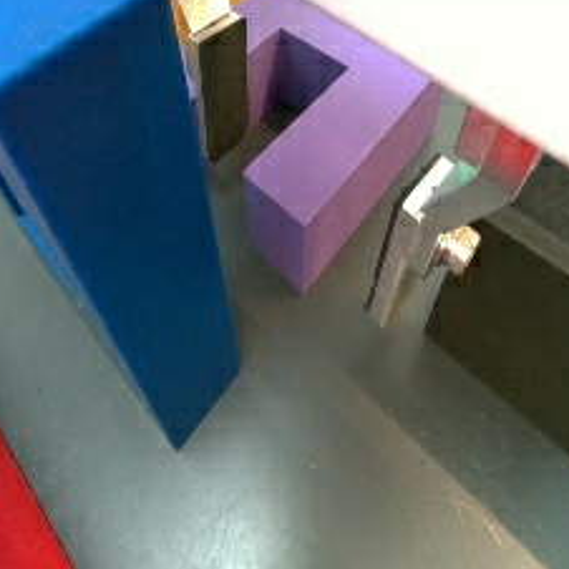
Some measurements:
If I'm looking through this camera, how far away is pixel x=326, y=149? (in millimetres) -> The camera is 147 mm from pixel x=326, y=149.
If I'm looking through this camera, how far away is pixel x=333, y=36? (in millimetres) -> The camera is 181 mm from pixel x=333, y=36.
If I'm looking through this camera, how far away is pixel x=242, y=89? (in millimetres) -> The camera is 152 mm from pixel x=242, y=89.
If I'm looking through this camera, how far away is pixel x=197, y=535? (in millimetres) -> The camera is 116 mm from pixel x=197, y=535.
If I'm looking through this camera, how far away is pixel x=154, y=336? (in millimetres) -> The camera is 94 mm from pixel x=154, y=336.
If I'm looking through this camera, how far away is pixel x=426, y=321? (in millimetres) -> The camera is 148 mm from pixel x=426, y=321.
